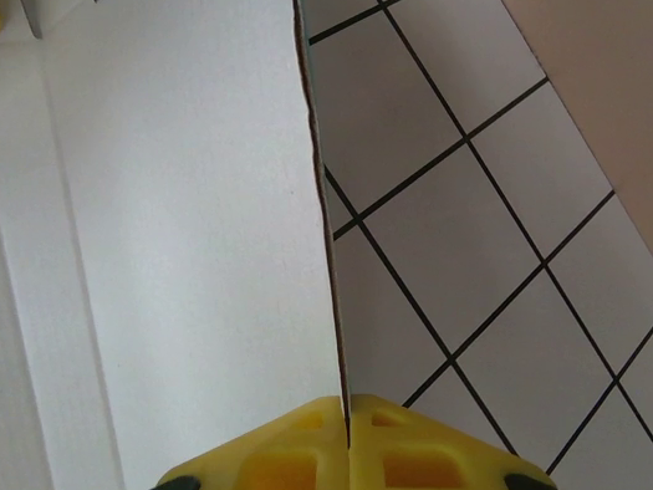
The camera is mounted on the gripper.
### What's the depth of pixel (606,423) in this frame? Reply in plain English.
Measured from the camera, pixel (606,423) is 32.9 cm away.

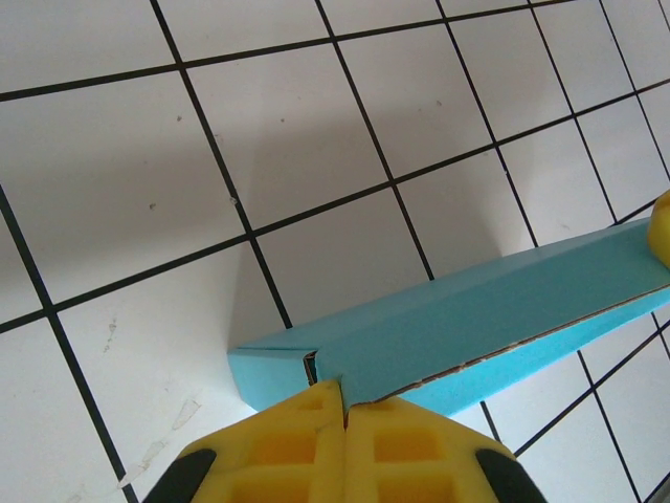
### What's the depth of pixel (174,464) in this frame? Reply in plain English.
Measured from the camera, pixel (174,464) is 6.0 cm away.

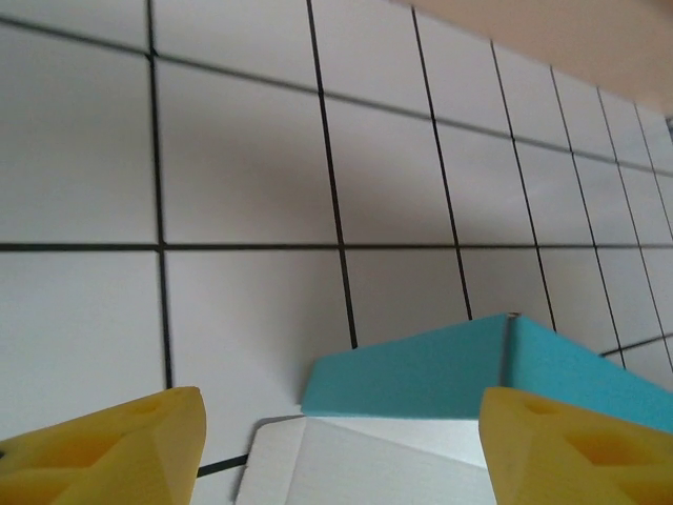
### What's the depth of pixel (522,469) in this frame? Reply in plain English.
Measured from the camera, pixel (522,469) is 7.4 cm away.

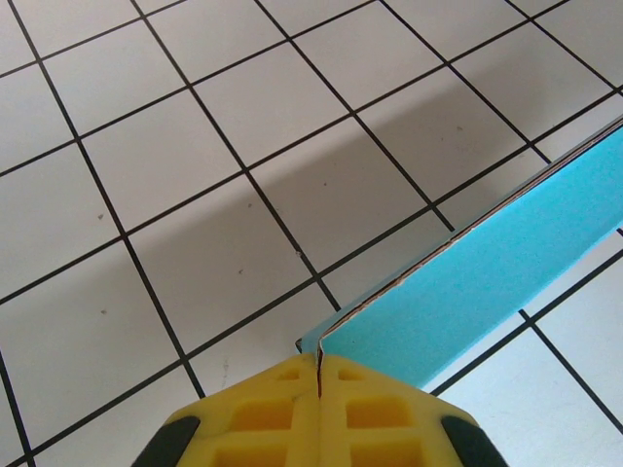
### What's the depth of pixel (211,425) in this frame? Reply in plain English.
Measured from the camera, pixel (211,425) is 6.1 cm away.

